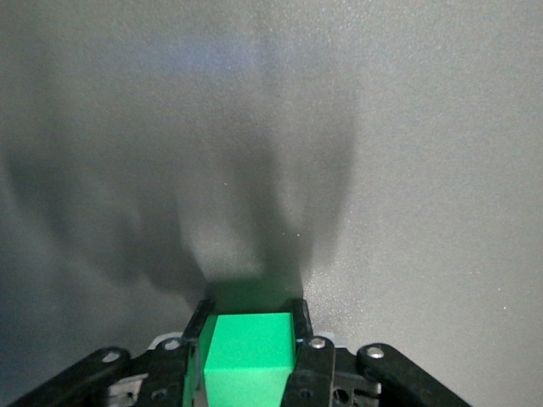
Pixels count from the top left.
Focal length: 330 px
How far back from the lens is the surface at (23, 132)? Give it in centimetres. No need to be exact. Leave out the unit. 13
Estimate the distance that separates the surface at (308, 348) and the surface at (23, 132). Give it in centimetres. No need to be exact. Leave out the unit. 14
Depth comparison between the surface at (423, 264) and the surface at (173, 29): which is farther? surface at (423, 264)
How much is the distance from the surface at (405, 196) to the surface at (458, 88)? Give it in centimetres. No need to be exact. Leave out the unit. 5
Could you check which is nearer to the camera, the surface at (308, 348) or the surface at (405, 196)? surface at (308, 348)
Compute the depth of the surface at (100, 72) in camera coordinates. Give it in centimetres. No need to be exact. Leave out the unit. 12
